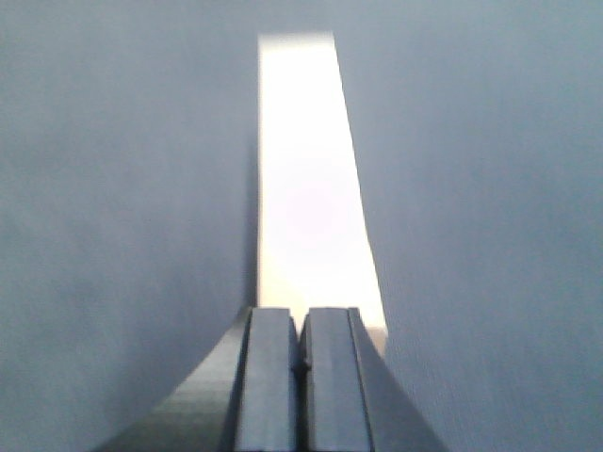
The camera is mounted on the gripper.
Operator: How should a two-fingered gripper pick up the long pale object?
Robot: Grip it across its narrow width
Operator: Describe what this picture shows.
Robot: A gripper with two dark fingers reaches toward a long, pale rectangular block lying on a blue-grey surface.
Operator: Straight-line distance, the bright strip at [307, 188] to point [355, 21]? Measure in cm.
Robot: 55.5
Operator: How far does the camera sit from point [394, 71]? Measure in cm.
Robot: 60.5
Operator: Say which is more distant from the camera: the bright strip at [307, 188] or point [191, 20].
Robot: point [191, 20]
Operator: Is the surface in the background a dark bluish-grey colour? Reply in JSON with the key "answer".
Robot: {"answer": "yes"}
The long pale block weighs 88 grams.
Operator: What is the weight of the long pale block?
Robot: The long pale block weighs 88 grams.
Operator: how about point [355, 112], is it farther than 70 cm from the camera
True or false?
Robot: False
